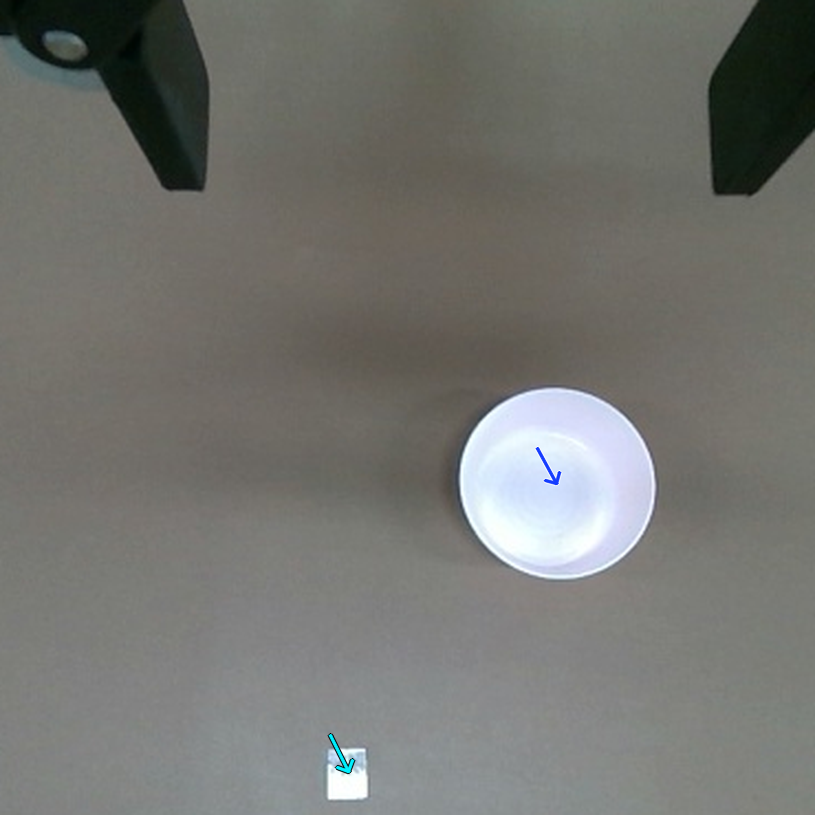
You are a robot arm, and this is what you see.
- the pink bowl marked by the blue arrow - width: 127 millimeters
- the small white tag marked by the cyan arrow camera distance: 533 millimeters
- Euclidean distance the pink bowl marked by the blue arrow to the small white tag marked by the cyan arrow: 230 millimeters
